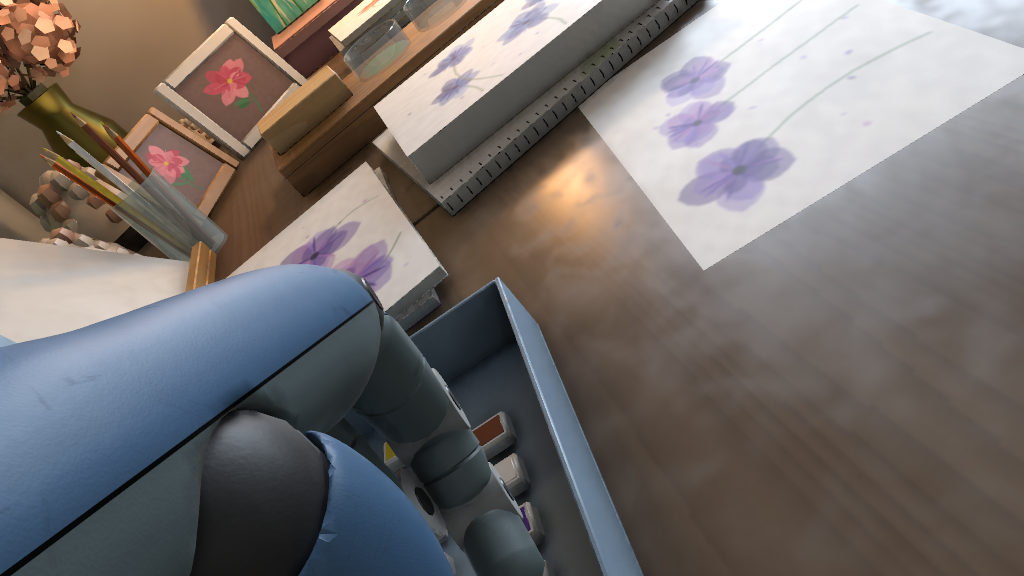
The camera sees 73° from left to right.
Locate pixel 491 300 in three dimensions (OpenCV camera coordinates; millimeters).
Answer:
(-12, 7, 412)

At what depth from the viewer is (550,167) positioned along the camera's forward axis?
22.03 inches

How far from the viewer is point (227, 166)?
3.618ft

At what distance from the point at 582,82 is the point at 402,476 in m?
0.442

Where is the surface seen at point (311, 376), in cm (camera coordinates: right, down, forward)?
(-4.1, 1.8, 14.2)

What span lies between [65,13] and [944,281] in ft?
4.243

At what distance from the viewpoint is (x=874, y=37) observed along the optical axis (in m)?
0.438

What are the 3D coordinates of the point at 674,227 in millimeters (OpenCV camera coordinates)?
(99, -37, 423)

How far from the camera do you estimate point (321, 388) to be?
146 mm

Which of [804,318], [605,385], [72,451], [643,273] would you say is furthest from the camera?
[643,273]

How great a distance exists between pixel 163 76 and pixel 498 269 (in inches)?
48.02

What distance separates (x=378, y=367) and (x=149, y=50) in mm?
1445

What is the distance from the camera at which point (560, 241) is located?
18.94 inches

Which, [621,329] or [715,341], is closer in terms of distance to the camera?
[715,341]

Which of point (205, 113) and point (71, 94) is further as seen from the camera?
point (71, 94)

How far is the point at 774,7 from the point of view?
0.532 metres

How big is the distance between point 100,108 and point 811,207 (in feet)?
4.802

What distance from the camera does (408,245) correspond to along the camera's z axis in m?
0.556

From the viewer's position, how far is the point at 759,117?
0.449m

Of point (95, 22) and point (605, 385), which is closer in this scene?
point (605, 385)

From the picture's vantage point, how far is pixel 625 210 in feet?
1.520

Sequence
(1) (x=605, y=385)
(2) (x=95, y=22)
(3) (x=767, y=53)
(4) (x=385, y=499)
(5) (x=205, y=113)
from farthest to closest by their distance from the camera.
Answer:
(2) (x=95, y=22) > (5) (x=205, y=113) > (3) (x=767, y=53) > (1) (x=605, y=385) > (4) (x=385, y=499)

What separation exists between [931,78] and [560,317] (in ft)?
0.815
